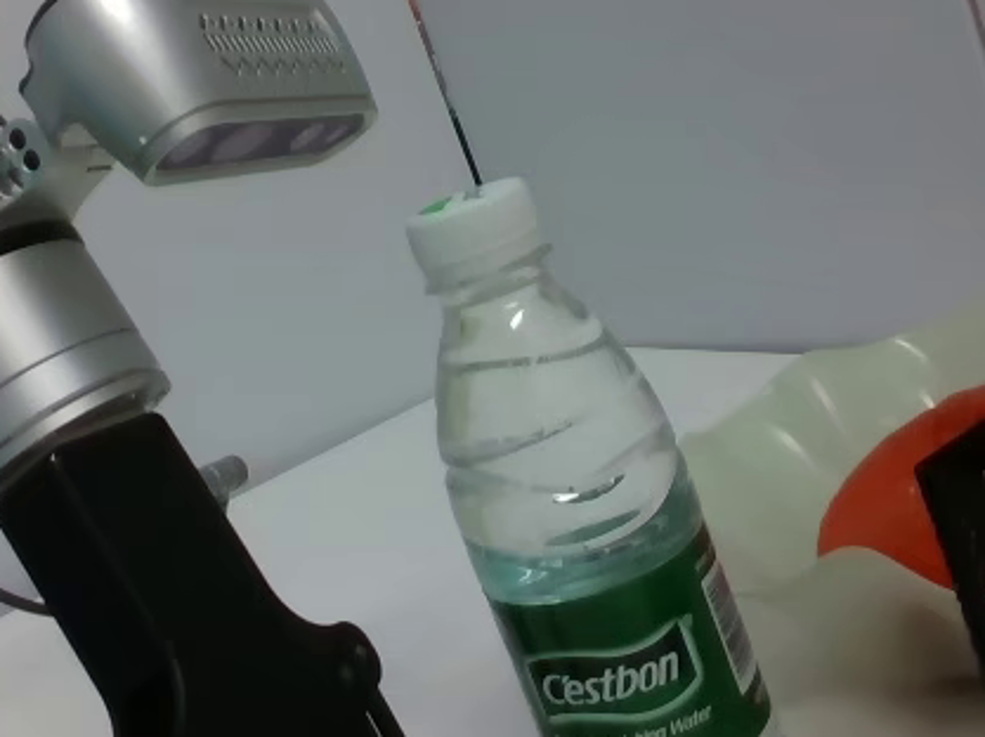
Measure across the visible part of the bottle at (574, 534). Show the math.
Real span ≈ 5.7 cm
Endpoints: (476, 571), (695, 491)
Span in pixels = √((695 − 476)² + (571 − 491)²) = 233 px
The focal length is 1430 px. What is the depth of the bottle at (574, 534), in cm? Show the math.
Distance from the camera = focal length × real span / span in pixels = 1430 × 5.7 / 233 = 35.0 cm
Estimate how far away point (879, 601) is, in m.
0.362
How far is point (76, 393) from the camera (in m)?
0.334
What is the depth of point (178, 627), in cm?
32.1
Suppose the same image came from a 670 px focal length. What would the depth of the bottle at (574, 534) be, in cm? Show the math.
Distance from the camera = focal length × real span / span in pixels = 670 × 5.7 / 233 = 16.4 cm
